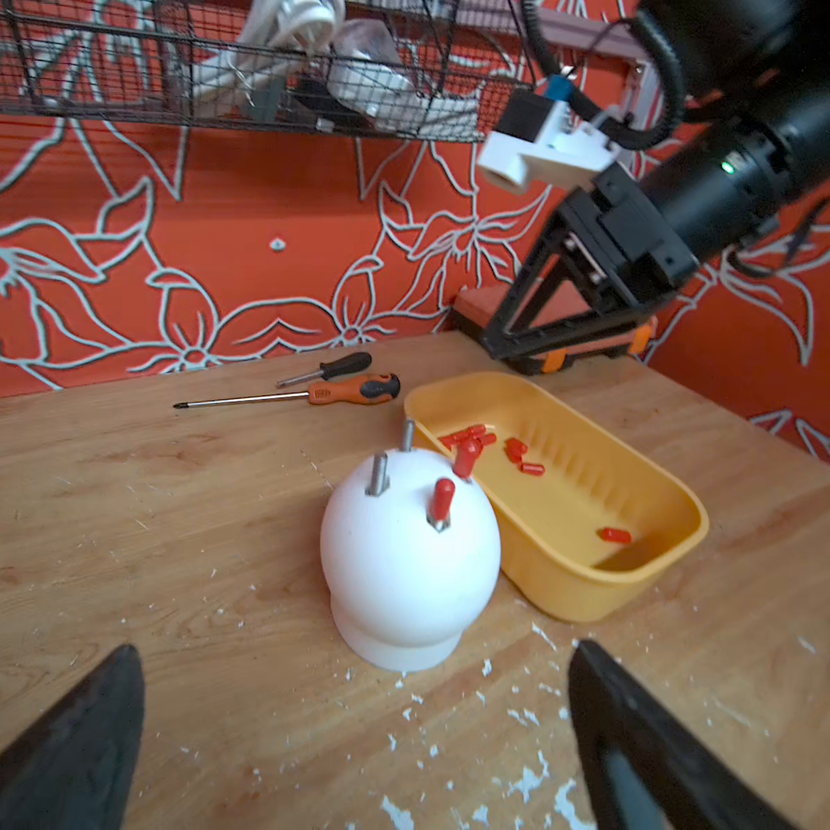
From this vantage point, how far off is the yellow tray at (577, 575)? Reply in plain English. The distance between the lens and the yellow tray is 30.8 centimetres.
Could you tell me how far to the left or right the yellow tray is from the fingers? Reply in plain English. Taken left-right from the claw, the yellow tray is located 14.9 centimetres to the right.
